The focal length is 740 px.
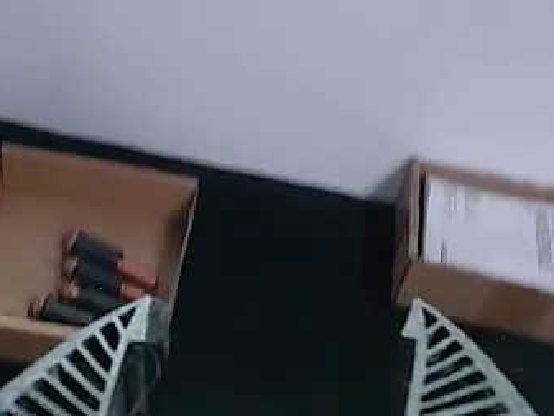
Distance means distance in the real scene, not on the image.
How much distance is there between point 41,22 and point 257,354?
0.30m

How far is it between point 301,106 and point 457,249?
0.531 feet

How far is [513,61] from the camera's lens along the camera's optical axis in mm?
564

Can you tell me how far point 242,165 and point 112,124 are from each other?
11.7 cm

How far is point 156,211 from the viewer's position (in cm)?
58.1

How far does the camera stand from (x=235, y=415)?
1.538 ft

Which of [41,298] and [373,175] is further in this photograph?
[373,175]

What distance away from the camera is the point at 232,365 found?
1.628 ft

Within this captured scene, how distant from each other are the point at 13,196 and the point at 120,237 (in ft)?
0.31

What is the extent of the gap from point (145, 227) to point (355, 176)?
187 millimetres

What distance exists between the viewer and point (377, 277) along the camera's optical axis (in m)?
0.58

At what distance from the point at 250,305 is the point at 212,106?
0.558ft

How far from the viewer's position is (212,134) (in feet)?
2.04

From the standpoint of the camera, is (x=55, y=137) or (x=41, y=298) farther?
(x=55, y=137)

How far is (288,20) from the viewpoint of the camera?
0.55 meters

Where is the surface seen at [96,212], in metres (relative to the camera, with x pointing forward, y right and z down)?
(0.571, -0.141, 0.004)

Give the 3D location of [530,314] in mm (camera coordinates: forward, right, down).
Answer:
(561, 181, 77)

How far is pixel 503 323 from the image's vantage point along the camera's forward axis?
0.57m

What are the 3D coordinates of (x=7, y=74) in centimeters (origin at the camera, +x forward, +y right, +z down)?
(59.7, -22.2, -11.0)

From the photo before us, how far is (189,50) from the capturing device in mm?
573
